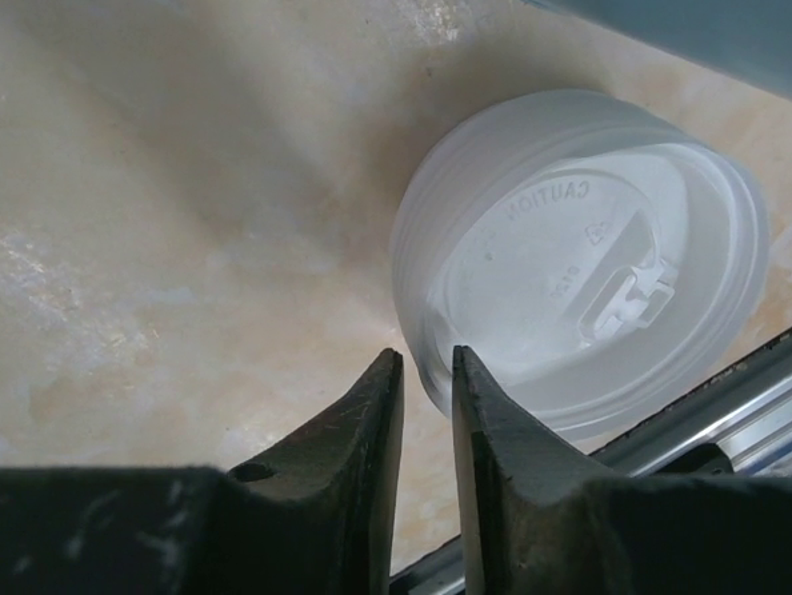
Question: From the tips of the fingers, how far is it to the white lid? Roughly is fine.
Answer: Distance is 50 millimeters.

